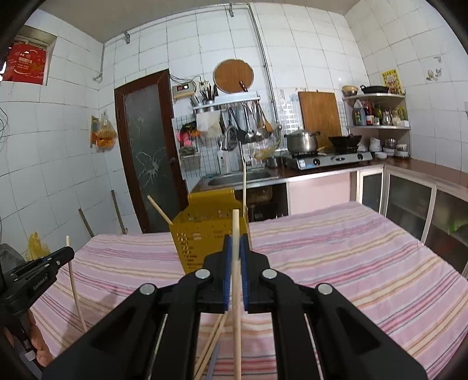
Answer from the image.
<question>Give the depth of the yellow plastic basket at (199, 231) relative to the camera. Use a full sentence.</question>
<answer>The depth of the yellow plastic basket at (199, 231) is 32.7 centimetres.</answer>
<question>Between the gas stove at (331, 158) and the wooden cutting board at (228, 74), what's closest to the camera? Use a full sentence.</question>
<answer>From the camera's viewpoint, the closer of the gas stove at (331, 158) and the wooden cutting board at (228, 74) is the gas stove.</answer>
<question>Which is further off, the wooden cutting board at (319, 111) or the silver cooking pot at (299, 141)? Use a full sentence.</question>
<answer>In terms of distance to the camera, between the wooden cutting board at (319, 111) and the silver cooking pot at (299, 141) the larger belongs to the wooden cutting board.</answer>
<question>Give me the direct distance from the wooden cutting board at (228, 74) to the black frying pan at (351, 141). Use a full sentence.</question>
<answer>The Euclidean distance from the wooden cutting board at (228, 74) to the black frying pan at (351, 141) measures 122.3 centimetres.</answer>
